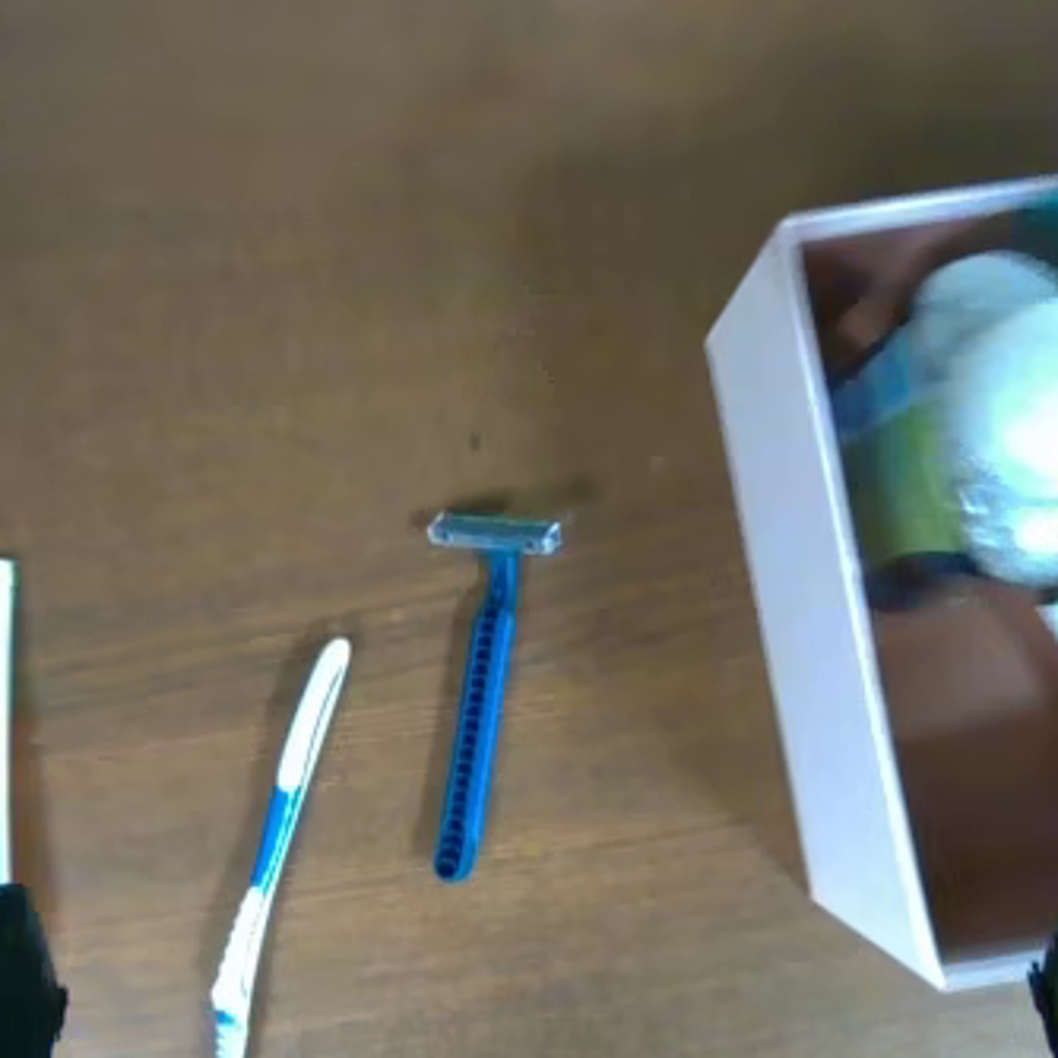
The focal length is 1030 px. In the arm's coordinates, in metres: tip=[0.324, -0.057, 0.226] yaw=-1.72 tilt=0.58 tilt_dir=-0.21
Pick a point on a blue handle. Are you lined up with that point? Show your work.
Blue handle: pixel (479, 714)
Where the gripper would land: (523, 768)
Error right in the image ≈ -0.014 m
Error up in the image ≈ 0.017 m
Image right, in the arm's axes = (cos(yaw), sin(yaw)) = (cos(-1.72), sin(-1.72)) = (-0.149, -0.989)
Image up, in the arm's axes = (-sin(yaw), cos(yaw)) = (0.989, -0.149)
Move = error right · image right + error up · image up = -0.014 · (-0.149, -0.989) + 0.017 · (0.989, -0.149) = (0.019, 0.011) m
Goal = tip + move = (0.324, -0.057) + (0.019, 0.011) = (0.343, -0.046) m
Distance to move = √(0.019² + 0.011²) = 0.022 m
Lined up (within 0.02 m)? 0.022 ≥ 0.02, so no
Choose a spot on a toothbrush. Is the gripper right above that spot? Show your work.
Toothbrush: pixel (296, 761)
Where the gripper would land: (523, 768)
Error right in the image ≈ -0.070 m
Error up in the image ≈ 0.002 m
Image right, in the arm's axes = (cos(yaw), sin(yaw)) = (cos(-1.72), sin(-1.72)) = (-0.149, -0.989)
Image up, in the arm's axes = (-sin(yaw), cos(yaw)) = (0.989, -0.149)
Move = error right · image right + error up · image up = -0.070 · (-0.149, -0.989) + 0.002 · (0.989, -0.149) = (0.012, 0.069) m
Goal = tip + move = (0.324, -0.057) + (0.012, 0.069) = (0.336, 0.012) m
Distance to move = √(0.012² + 0.069²) = 0.070 m
Lined up (within 0.02 m)? 0.070 ≥ 0.02, so no
